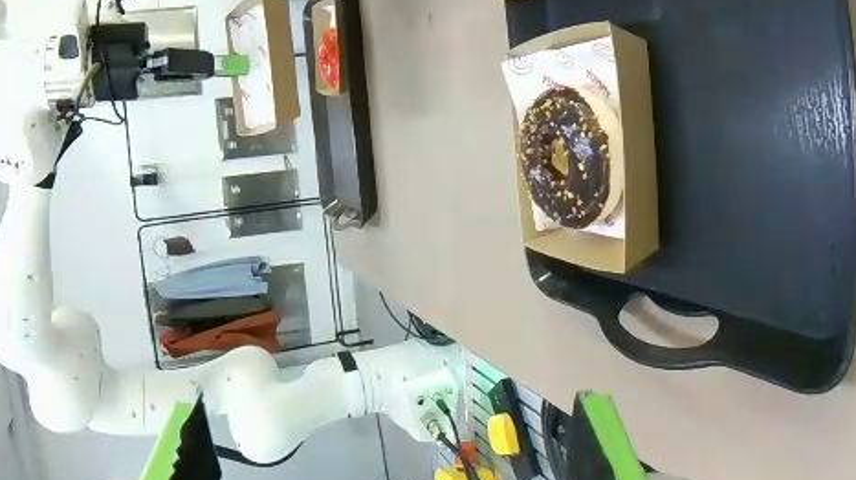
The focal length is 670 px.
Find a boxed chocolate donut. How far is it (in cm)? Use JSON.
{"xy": [580, 79], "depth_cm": 37.8}
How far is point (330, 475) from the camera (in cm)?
445.1
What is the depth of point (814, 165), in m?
0.26
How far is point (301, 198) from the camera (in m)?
4.40
